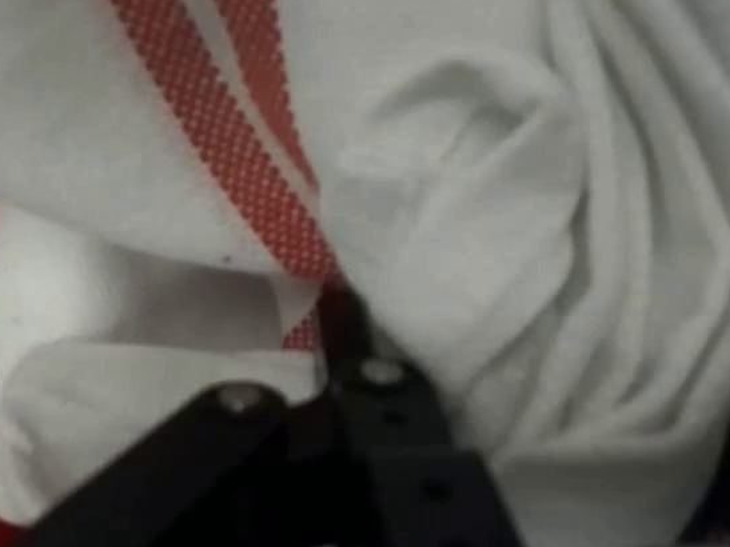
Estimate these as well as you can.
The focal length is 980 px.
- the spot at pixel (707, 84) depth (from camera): 13.6 cm
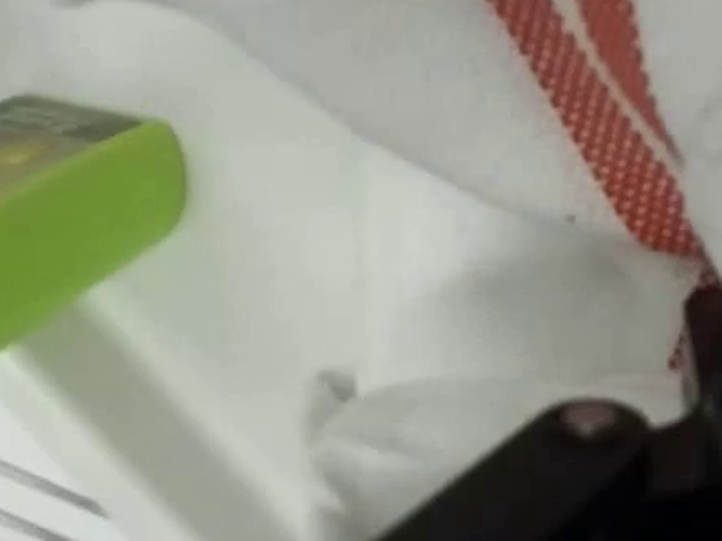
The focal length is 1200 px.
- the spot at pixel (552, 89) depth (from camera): 15.4 cm
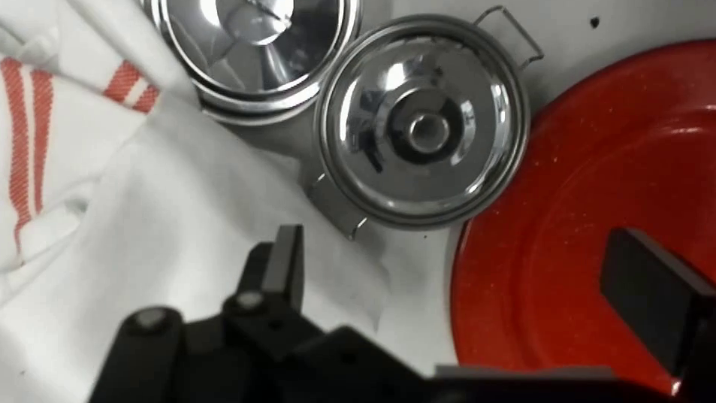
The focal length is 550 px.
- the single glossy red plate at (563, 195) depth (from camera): 29.3 cm
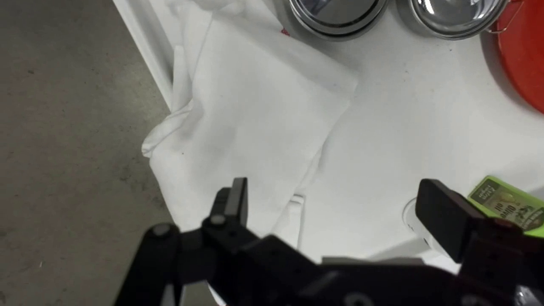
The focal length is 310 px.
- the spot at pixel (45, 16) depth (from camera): 97.6 cm
